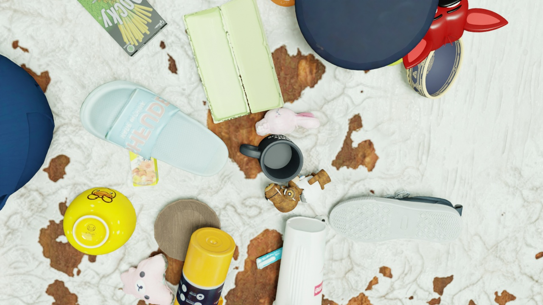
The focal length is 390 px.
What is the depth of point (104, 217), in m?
0.630
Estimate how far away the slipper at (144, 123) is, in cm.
62.1
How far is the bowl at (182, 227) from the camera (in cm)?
70.1
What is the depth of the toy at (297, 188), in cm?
68.7
